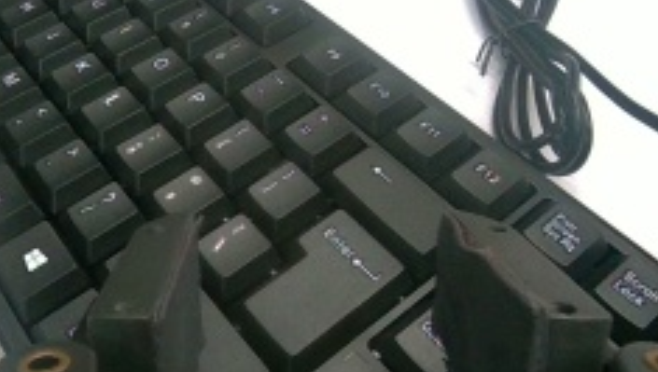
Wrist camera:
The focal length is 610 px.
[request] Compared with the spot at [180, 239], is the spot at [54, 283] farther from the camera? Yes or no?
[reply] yes
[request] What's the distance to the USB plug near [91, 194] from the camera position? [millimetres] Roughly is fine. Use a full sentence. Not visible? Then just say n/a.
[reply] n/a
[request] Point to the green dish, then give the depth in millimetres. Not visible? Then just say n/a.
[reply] n/a
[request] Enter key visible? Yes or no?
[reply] yes
